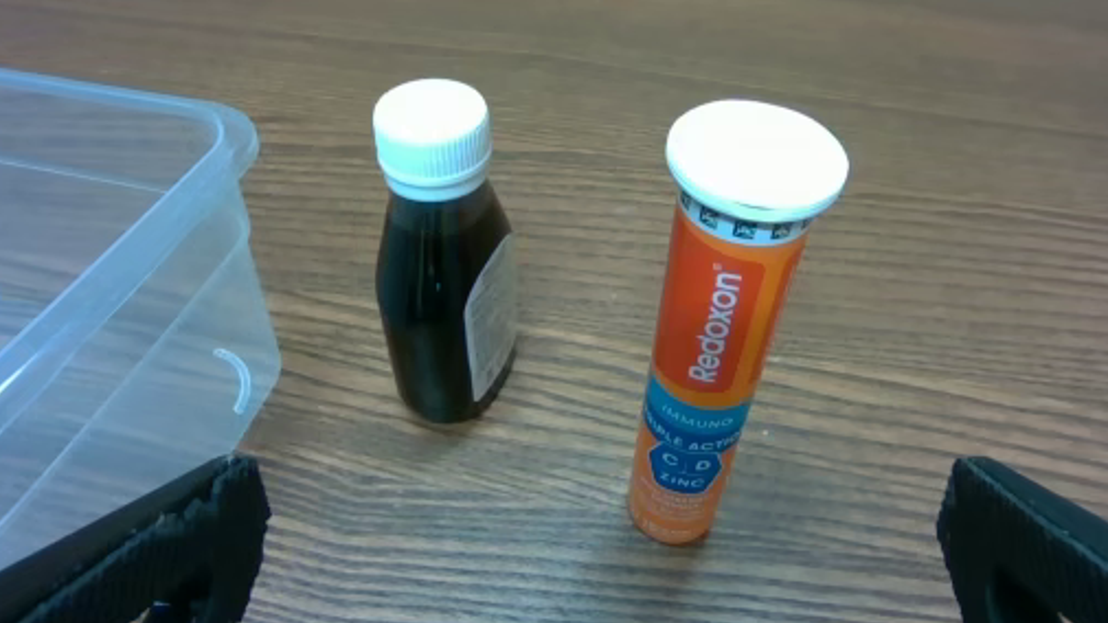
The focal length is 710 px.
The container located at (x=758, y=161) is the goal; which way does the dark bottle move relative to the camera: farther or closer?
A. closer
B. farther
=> A. closer
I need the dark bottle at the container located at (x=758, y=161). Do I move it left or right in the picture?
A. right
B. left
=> A. right
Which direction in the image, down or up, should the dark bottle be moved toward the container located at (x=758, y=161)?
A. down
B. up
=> B. up
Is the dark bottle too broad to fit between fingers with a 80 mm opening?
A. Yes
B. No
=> B. No
